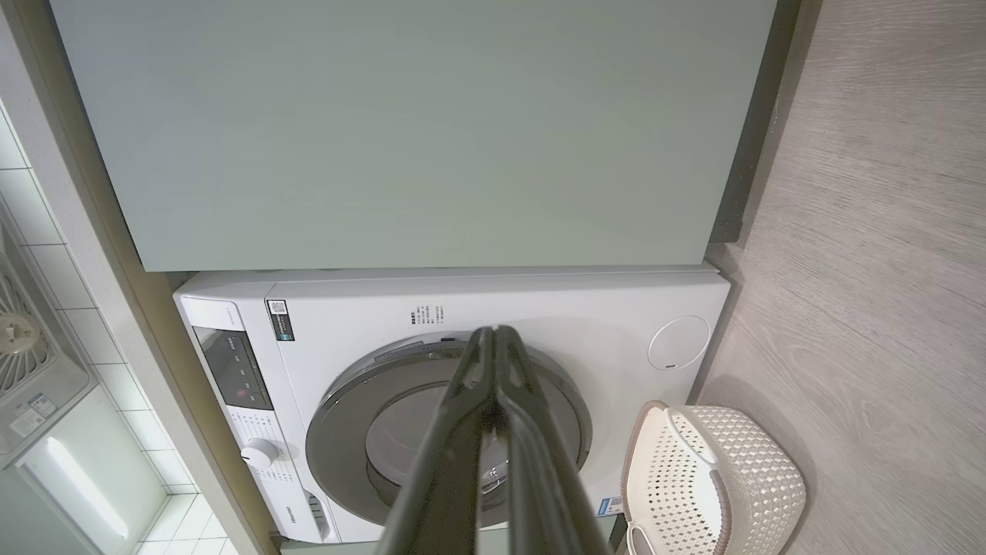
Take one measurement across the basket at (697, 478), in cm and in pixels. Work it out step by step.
Actual span ≈ 31.3 cm
Endpoints: (622, 478), (801, 478)
Span in the image = 801 − 622 = 179 px
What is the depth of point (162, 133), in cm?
41.7
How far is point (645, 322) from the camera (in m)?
0.63
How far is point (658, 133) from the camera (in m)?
0.50
